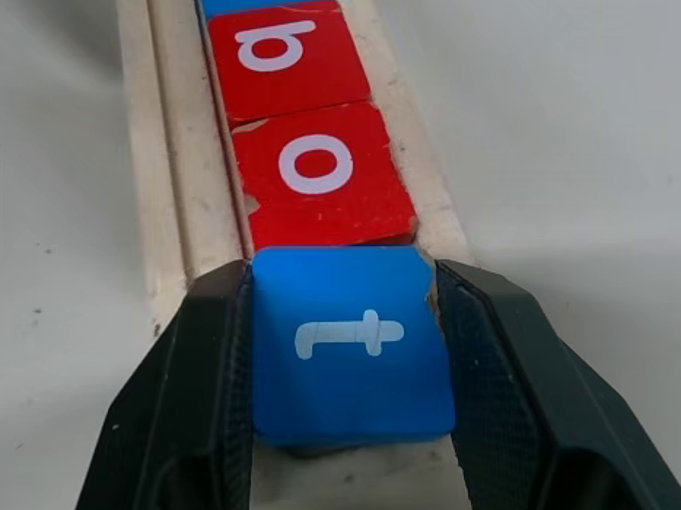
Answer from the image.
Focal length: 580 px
[request] Find the distance between the blue block located at (350, 362) and the red block located at (286, 59). (Unit: cm) Just the number.
[reply] 6
[request] Is the red block located at (286, 59)'s width under 6 centimeters?
[reply] yes
[request] What's the depth to the red block located at (286, 59)? (Unit: cm) Just the number.
[reply] 11
